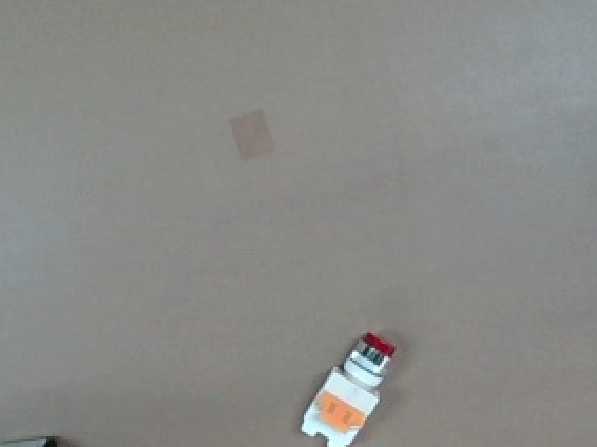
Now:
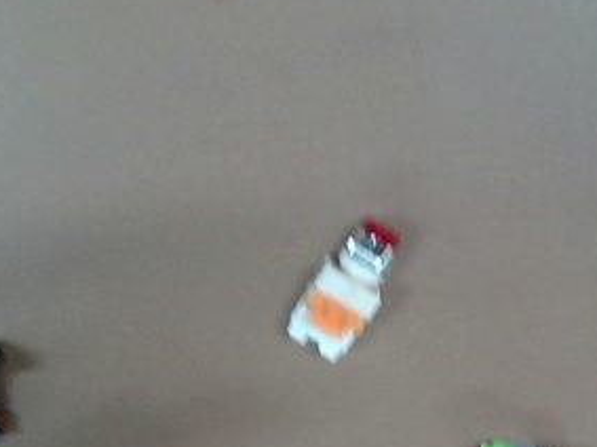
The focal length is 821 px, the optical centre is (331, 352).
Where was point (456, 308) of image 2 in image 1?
[445, 409]
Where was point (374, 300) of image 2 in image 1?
[374, 401]
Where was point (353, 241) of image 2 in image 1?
[356, 352]
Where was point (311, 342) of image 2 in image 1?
[320, 438]
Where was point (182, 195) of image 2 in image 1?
[214, 314]
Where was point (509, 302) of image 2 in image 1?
[490, 403]
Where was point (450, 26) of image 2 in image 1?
[431, 178]
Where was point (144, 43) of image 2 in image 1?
[187, 194]
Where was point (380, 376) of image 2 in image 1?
out of view
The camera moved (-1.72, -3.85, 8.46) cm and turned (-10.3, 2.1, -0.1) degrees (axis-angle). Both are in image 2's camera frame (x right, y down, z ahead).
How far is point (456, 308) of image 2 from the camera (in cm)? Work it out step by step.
In image 1: (445, 409)
Lens distortion: small
Corrected for the turn = (445, 409) rotated by (10.3, -2.1, 0.1) degrees = (415, 261)
Shift in y = 261 − 308 = -47 px
Pixels from centre = 261 − 352 = -91 px
Depth = (focal length × move down − pixels from centre × move ahead) ÷ shift = (821 × (-3.85) − (-91) × 8.46) ÷ (-47) = (-3160.85 − (-769.86)) ÷ (-47) = -2390.99 ÷ (-47) = 50.9 cm
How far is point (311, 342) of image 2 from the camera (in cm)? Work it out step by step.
In image 1: (320, 438)
Lens distortion: small
Corrected for the turn = (320, 438) rotated by (10.3, -2.1, 0.1) degrees = (290, 290)
Shift in y = 290 − 342 = -52 px
Pixels from centre = 290 − 352 = -62 px
Depth = (focal length × move down − pixels from centre × move ahead) ÷ shift = (821 × (-3.85) − (-62) × 8.46) ÷ (-52) = (-3160.85 − (-524.52)) ÷ (-52) = -2636.33 ÷ (-52) = 50.7 cm
